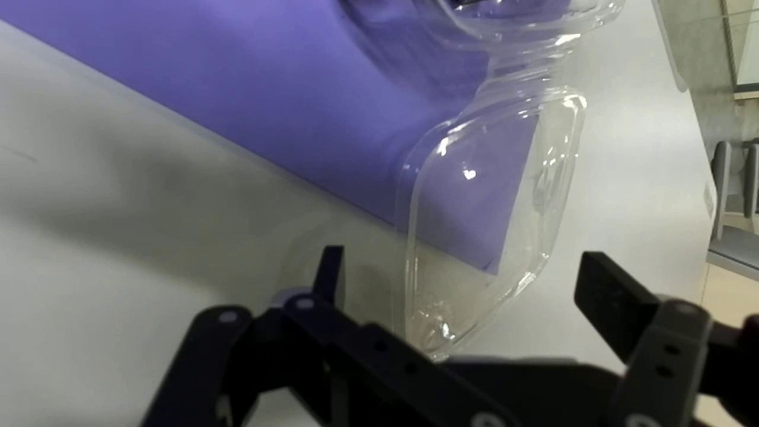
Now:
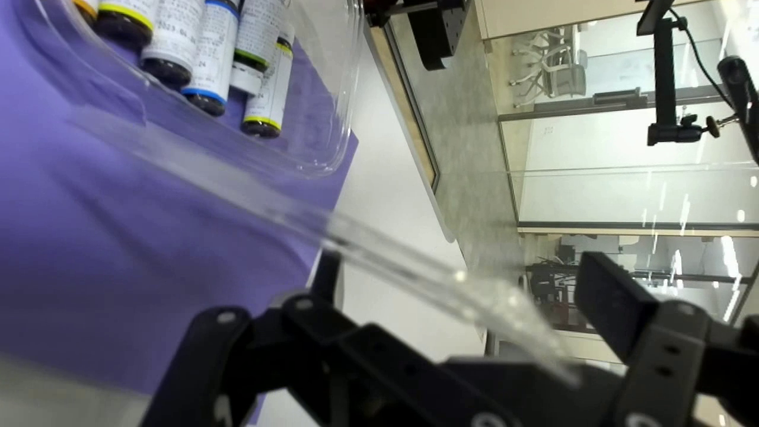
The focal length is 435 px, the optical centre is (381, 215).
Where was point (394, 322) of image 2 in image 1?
[619, 183]
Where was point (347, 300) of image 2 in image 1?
[574, 152]
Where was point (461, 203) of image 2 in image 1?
hidden
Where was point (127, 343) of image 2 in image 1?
[387, 174]
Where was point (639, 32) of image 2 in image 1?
out of view
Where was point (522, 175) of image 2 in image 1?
[745, 21]
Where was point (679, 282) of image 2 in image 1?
out of view
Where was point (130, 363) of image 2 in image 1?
[391, 194]
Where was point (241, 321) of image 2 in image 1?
on the gripper
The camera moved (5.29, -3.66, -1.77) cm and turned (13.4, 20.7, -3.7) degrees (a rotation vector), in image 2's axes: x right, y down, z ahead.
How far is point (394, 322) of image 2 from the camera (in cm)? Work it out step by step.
Same point in image 1: (619, 183)
Lens distortion: small
Corrected for the turn = (619, 183) rotated by (-13.4, -20.7, 3.7) degrees = (442, 293)
Shift in x = 442 - 394 = 48 px
Pixels from centre = 442 - 381 = 61 px
Depth = (focal length * move right - pixels from centre * move ahead) / shift = (435 * 5.29 - 61 * (-1.77)) / 48 = (2301.15 - (-107.97)) / 48 = 2409.12 / 48 = 50.2 cm
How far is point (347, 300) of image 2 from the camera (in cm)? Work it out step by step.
Same point in image 1: (574, 152)
Lens distortion: small
Corrected for the turn = (574, 152) rotated by (-13.4, -20.7, 3.7) degrees = (405, 263)
Shift in x = 405 - 347 = 58 px
Pixels from centre = 405 - 381 = 24 px
Depth = (focal length * move right - pixels from centre * move ahead) / shift = (435 * 5.29 - 24 * (-1.77)) / 58 = (2301.15 - (-42.48)) / 58 = 2343.63 / 58 = 40.4 cm
